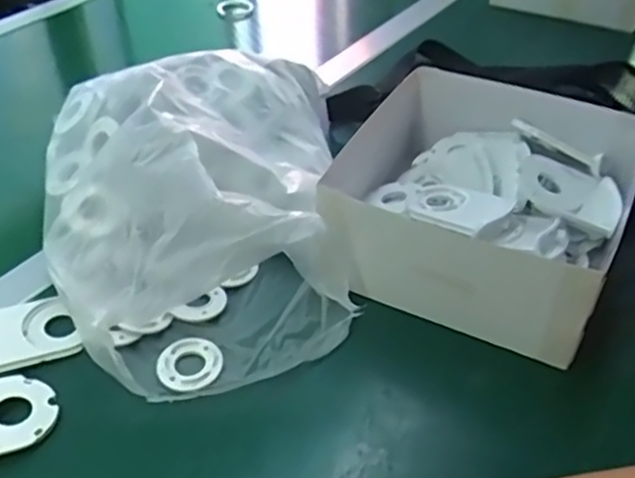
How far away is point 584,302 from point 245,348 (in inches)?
9.02

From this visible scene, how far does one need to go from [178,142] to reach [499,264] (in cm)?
23.2

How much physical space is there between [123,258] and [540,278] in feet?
0.936

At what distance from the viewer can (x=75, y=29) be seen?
7.653ft

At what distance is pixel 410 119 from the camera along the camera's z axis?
623 millimetres

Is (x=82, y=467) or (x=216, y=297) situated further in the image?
(x=216, y=297)

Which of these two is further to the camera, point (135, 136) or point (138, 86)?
point (138, 86)

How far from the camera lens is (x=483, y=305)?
17.51 inches

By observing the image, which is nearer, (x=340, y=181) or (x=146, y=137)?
(x=146, y=137)

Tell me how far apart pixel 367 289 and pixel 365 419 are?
107 millimetres

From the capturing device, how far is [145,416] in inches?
16.35

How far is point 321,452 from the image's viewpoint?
405 mm

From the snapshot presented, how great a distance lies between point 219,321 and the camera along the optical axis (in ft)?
1.584

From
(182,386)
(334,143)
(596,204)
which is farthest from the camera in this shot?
(334,143)

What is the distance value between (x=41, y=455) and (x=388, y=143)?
1.272 ft

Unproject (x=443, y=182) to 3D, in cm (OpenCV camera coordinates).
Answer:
(10.5, -4.7, 54.4)

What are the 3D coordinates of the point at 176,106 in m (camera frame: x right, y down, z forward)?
(-0.108, -0.101, 0.495)

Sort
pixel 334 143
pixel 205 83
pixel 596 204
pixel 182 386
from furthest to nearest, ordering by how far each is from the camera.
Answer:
1. pixel 334 143
2. pixel 205 83
3. pixel 596 204
4. pixel 182 386

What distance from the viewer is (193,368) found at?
0.450m

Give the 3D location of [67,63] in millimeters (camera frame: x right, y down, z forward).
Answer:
(-974, -685, 2530)

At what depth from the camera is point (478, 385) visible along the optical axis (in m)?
0.450

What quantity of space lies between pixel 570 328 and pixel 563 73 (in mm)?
329

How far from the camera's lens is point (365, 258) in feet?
1.548
